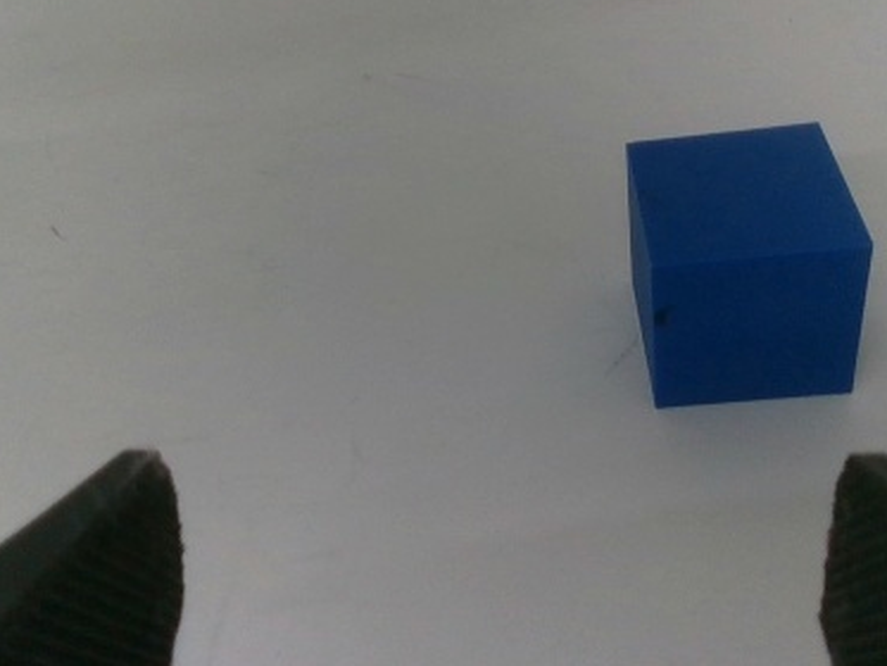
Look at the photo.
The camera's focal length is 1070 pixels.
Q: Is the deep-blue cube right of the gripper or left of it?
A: right
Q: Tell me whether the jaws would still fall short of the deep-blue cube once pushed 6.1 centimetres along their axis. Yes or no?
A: Yes
